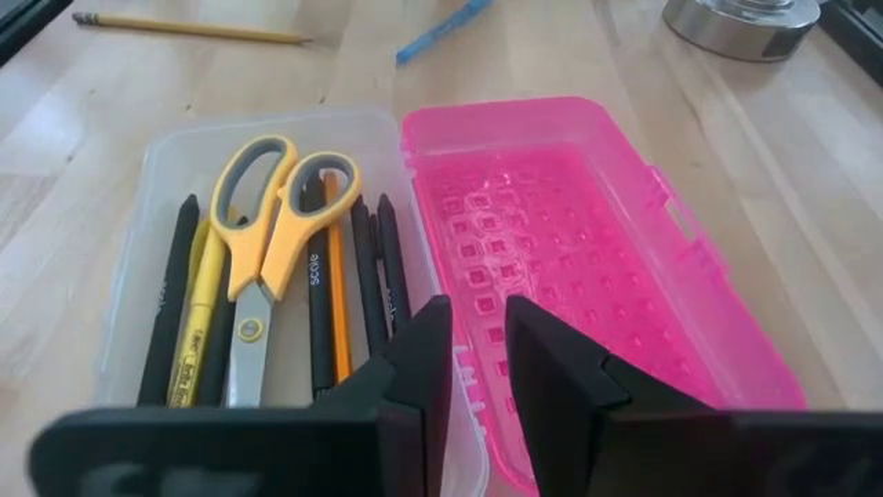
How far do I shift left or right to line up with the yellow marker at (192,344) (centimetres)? 11.9 centimetres to the left
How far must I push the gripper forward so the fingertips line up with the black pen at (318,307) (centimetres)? 9.1 centimetres
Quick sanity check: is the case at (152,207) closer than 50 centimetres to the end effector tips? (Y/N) Y
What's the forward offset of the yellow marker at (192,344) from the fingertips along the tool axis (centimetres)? 7.0 centimetres
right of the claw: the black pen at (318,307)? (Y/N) N
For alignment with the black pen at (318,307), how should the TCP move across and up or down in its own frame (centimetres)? 6.8 centimetres to the left and 4.4 centimetres down
